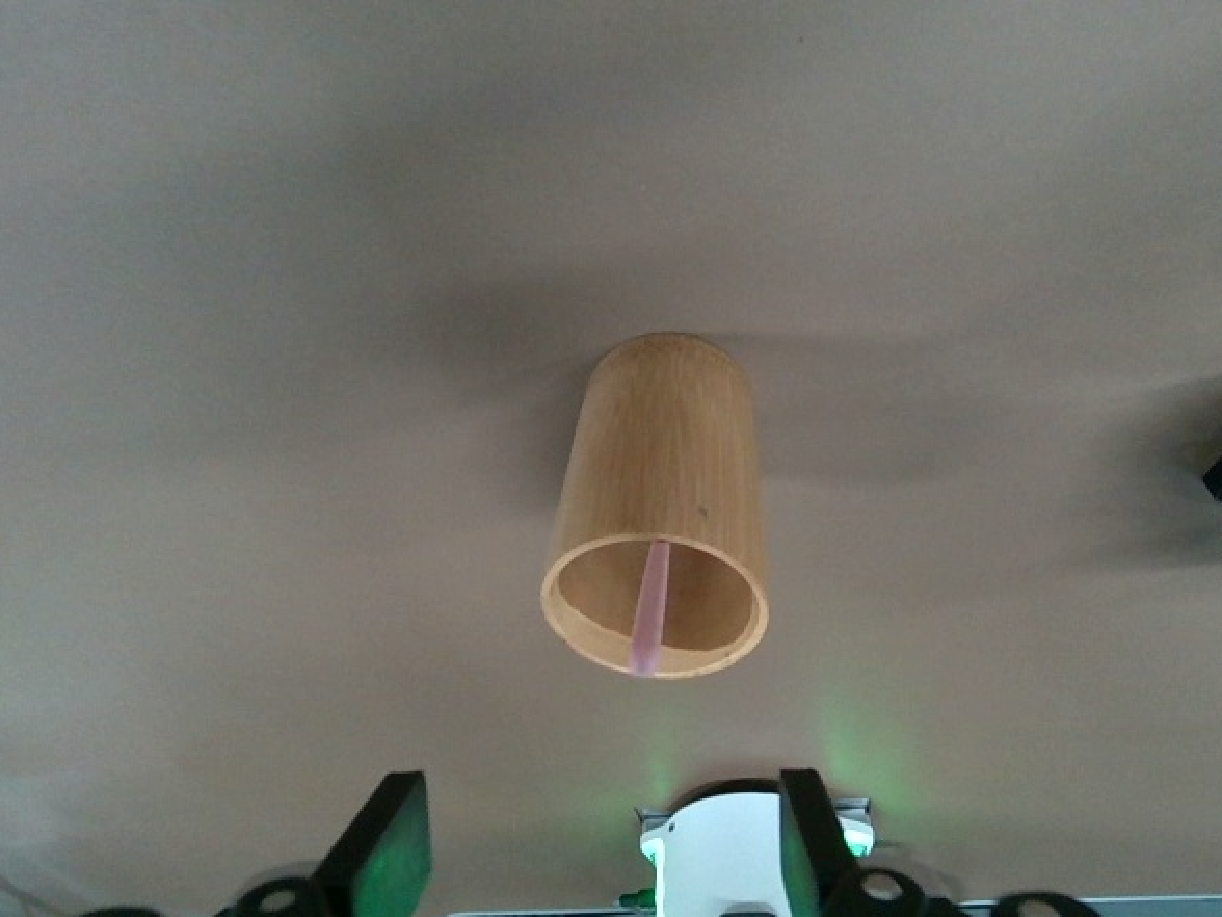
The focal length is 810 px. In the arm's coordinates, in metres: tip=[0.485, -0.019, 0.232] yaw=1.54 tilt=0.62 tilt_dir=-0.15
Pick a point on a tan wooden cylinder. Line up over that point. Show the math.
Tan wooden cylinder: pixel (663, 458)
Going straight down, the gripper lands at: (671, 276)
Error right in the picture ≈ 0.002 m
Error up in the picture ≈ -0.029 m
Picture right, in the arm's axes = (cos(yaw), sin(yaw)) = (cos(1.54), sin(1.54)) = (0.031, 1.000)
Picture up, in the arm's axes = (-sin(yaw), cos(yaw)) = (-1.000, 0.031)
Move = error right × picture right + error up × picture up = 0.002 × (0.031, 1.000) + (-0.029) × (-1.000, 0.031) = (0.029, 0.001) m
Target = tip + move = (0.485, -0.019) + (0.029, 0.001) = (0.514, -0.018) m
Distance to move = √(0.029² + 0.001²) = 0.029 m
Lined up before the move (within 0.02 m)? 0.029 ≥ 0.02, so no
